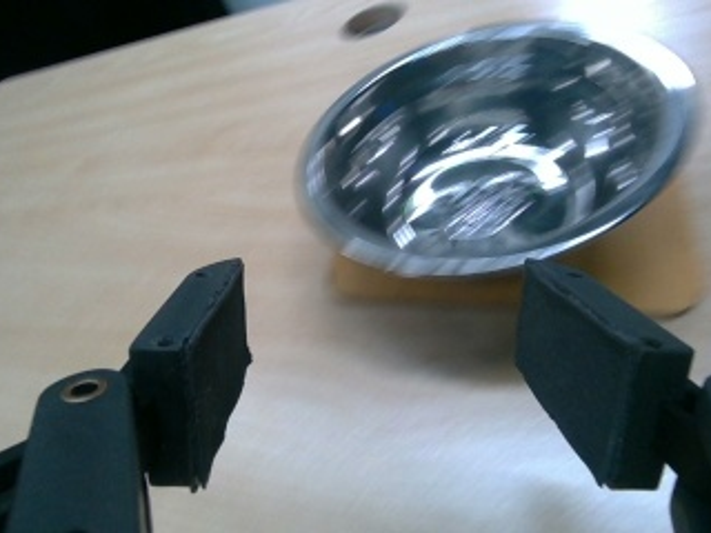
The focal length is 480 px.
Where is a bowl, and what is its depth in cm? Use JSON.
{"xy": [503, 143], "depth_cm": 21.1}
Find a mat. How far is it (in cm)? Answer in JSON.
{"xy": [661, 276], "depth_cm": 16.9}
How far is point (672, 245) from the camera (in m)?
0.174
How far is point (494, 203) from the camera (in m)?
0.201
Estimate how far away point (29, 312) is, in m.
0.286
